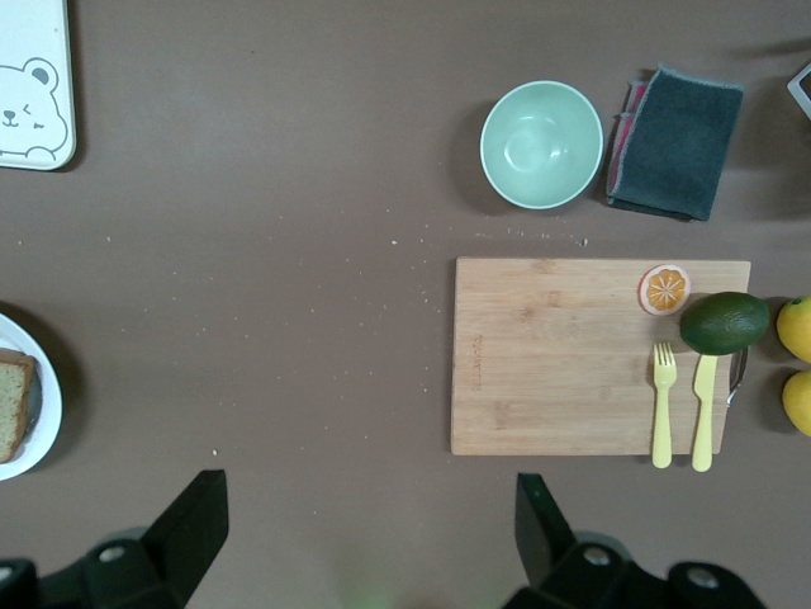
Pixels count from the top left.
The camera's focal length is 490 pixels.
Where would the green bowl near (541, 133) land, top or bottom, once the image is given a quarter-turn counterclockwise?
=> Top
Suppose two copies of the green bowl near (541, 133) slid sideways at the same speed in opposite directions. Which way, right or left, is the one that exits the photo last going?
=> Left
